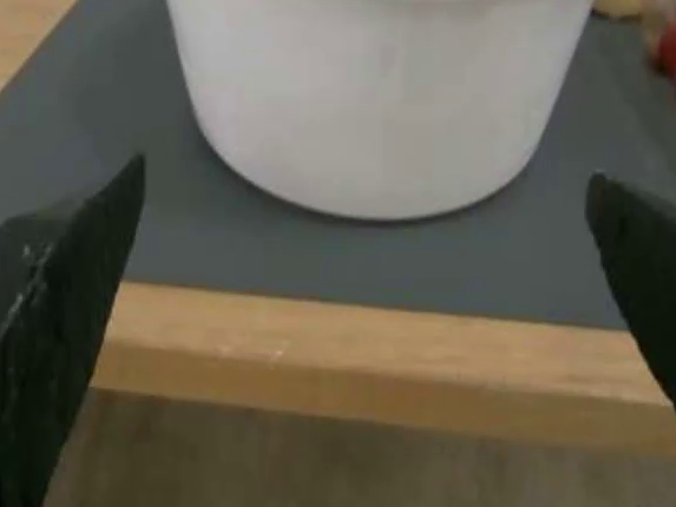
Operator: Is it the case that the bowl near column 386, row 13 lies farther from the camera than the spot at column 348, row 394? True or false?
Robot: False
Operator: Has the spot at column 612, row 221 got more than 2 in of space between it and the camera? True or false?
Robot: True
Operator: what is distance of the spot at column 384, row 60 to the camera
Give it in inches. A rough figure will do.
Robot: 8
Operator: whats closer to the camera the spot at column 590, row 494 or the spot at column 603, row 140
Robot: spot at column 603, row 140
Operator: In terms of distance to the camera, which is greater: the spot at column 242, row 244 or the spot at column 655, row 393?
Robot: spot at column 242, row 244
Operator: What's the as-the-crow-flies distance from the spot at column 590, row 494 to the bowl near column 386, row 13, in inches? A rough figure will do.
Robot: 41
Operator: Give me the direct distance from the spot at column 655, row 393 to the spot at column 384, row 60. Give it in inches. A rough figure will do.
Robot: 5
